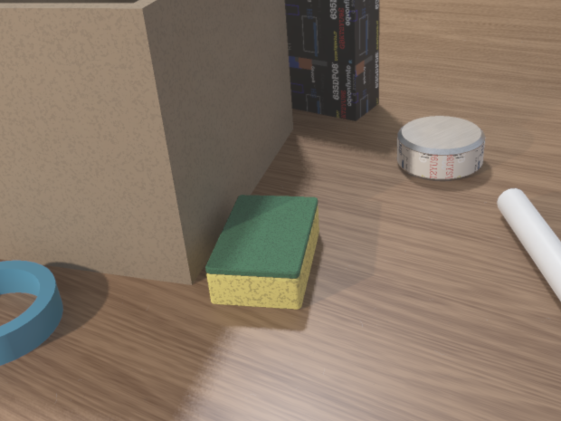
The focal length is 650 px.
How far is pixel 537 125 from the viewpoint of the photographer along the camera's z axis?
28.61 inches

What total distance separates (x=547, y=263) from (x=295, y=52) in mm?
409

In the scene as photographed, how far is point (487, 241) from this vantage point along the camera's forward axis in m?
0.55

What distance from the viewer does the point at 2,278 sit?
20.68 inches

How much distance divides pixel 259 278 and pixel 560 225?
10.57 inches

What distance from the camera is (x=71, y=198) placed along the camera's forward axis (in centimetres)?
51.4

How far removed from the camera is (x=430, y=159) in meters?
0.62

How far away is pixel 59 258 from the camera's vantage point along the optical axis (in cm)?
55.4

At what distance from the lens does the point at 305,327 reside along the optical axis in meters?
0.47

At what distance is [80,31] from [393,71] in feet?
1.82

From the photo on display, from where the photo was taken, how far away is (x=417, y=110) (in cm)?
78.4

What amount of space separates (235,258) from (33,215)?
7.03 inches

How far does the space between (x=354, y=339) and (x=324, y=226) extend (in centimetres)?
14.6

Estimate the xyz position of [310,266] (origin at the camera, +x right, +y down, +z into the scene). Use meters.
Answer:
(0.025, 0.045, 0.530)

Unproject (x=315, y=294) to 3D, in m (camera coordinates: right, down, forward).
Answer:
(0.027, 0.065, 0.504)

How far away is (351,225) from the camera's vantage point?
0.58 meters

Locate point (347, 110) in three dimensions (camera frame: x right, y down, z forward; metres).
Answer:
(0.079, -0.117, 0.770)
